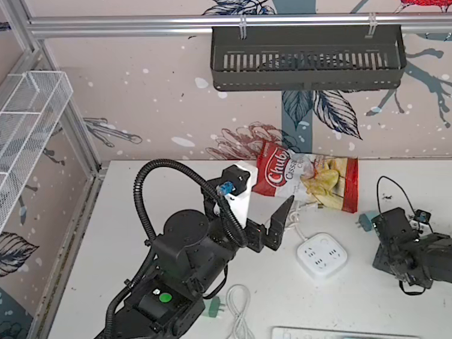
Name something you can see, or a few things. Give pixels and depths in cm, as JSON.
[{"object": "blue strip coiled cable", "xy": [243, 335], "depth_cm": 90.3}]
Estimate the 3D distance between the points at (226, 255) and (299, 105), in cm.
64.2
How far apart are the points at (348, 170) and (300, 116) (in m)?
0.197
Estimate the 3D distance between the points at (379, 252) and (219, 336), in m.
0.382
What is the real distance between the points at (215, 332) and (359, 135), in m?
0.664
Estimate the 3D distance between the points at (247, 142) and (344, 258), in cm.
44.5
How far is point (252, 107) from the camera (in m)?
1.153
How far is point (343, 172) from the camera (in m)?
1.159
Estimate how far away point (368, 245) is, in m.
1.051
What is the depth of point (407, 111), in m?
1.165
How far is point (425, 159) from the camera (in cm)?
127.1
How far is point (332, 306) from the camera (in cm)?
95.9
